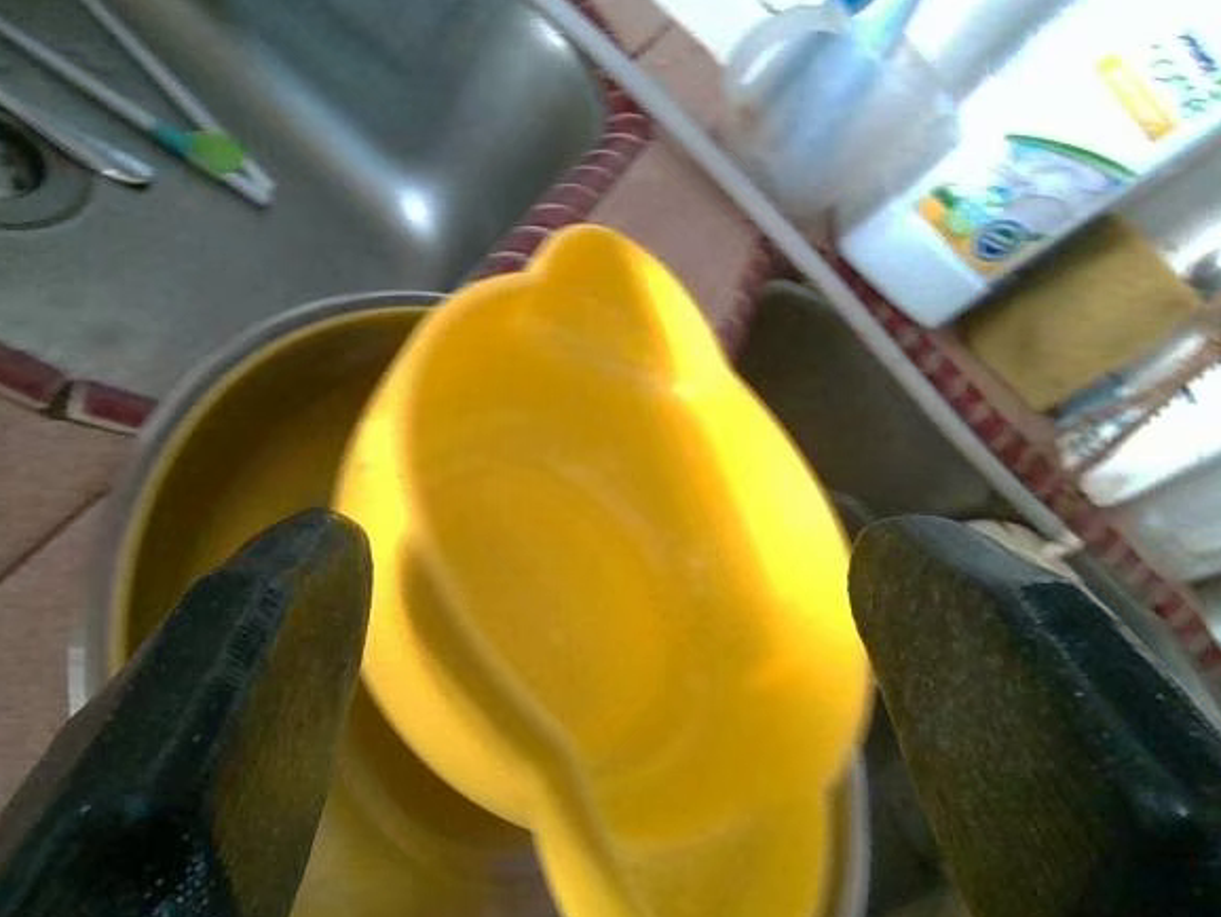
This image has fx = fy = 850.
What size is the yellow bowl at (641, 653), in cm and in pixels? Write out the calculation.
Physical span: about 11.9 cm
Edge pixels: (416, 336), (823, 910)
Span in pixels = sqrt((823 - 416)^2 + (910 - 336)^2) = 704 px
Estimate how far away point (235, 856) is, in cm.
6.3
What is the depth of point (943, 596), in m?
0.08
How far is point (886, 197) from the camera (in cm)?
39.0
